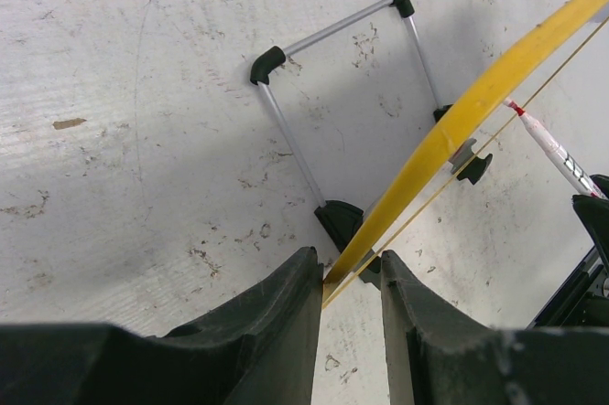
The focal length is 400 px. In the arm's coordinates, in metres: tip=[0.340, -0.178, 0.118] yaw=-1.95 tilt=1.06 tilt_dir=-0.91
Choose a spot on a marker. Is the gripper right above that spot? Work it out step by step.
Marker: pixel (565, 163)
Where the gripper would land: (231, 235)
Error right in the picture ≈ 0.147 m
Error up in the picture ≈ 0.044 m
Picture right, in the arm's axes = (cos(yaw), sin(yaw)) = (cos(-1.95), sin(-1.95)) = (-0.370, -0.929)
Picture up, in the arm's axes = (-sin(yaw), cos(yaw)) = (0.929, -0.370)
Move = error right × picture right + error up × picture up = 0.147 × (-0.370, -0.929) + 0.044 × (0.929, -0.370) = (-0.014, -0.153) m
Target = tip + move = (0.340, -0.178) + (-0.014, -0.153) = (0.326, -0.331) m
Length of the move = √((-0.014)² + (-0.153)²) = 0.154 m
Lined up (within 0.02 m)? 0.154 ≥ 0.02, so no
